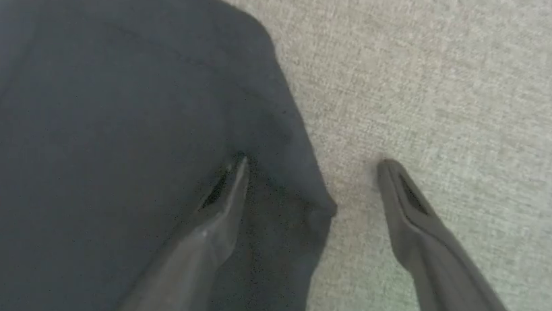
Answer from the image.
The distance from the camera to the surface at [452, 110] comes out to 10.6 centimeters.
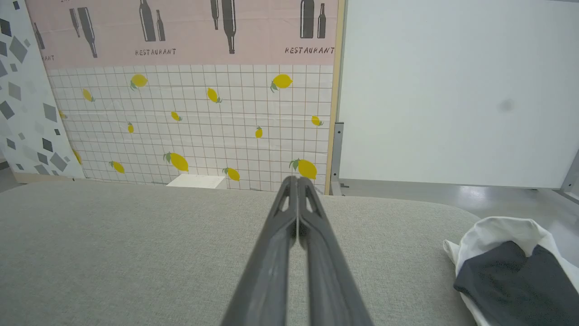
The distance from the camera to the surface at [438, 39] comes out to 88.2 centimeters.
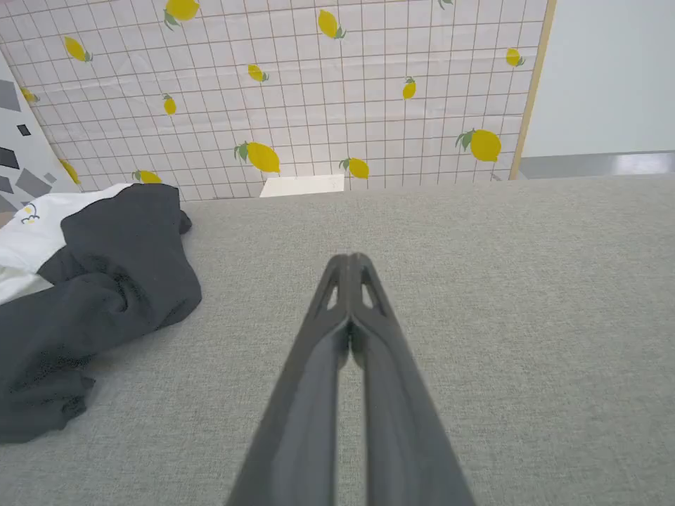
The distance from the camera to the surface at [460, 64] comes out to 79.0 centimeters.
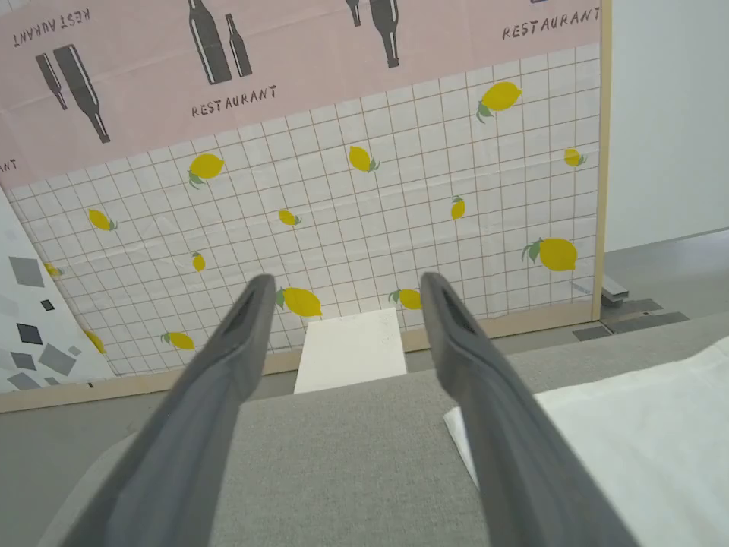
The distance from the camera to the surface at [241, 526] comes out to 28.4 centimeters.
